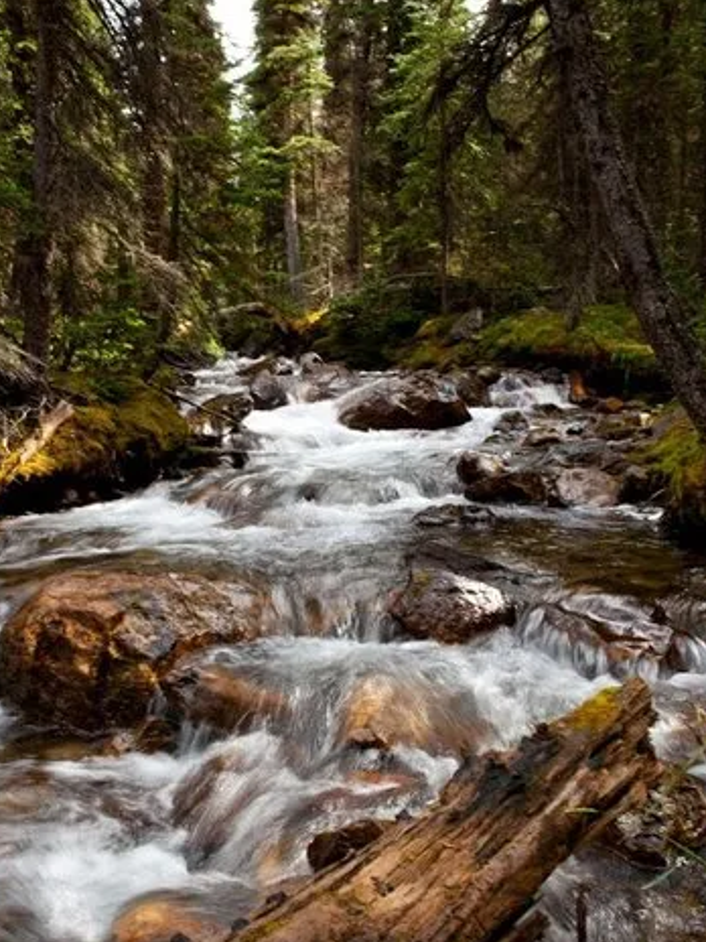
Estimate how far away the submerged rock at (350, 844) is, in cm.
354.5
